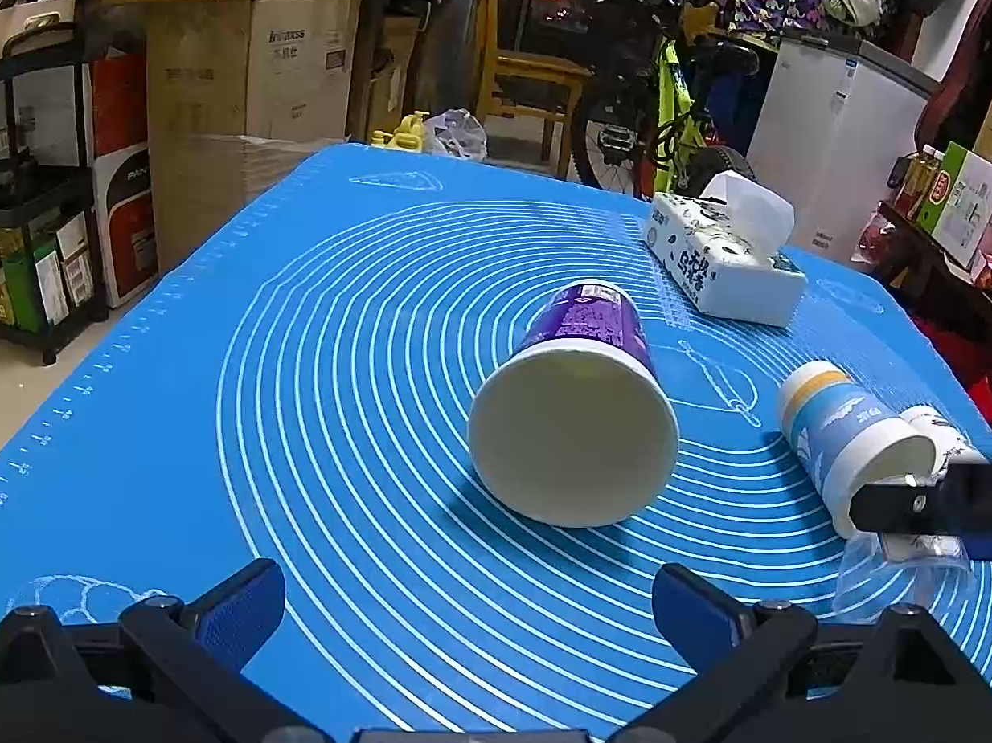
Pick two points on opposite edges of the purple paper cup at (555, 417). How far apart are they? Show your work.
Actual span ≈ 7.7 cm
Edges: (469, 450), (655, 380)
Apparent span = √((655 - 469)² + (450 - 380)²) = 199 px
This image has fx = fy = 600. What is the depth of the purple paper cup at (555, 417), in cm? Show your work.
Depth = focal length · actual span / apparent span = 600 · 7.7 / 199 = 23.2 cm
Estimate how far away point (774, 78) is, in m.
1.572
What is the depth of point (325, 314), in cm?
34.3
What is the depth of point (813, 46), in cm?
127.0
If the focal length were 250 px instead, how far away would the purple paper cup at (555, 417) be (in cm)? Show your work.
Depth = focal length · actual span / apparent span = 250 · 7.7 / 199 = 9.7 cm
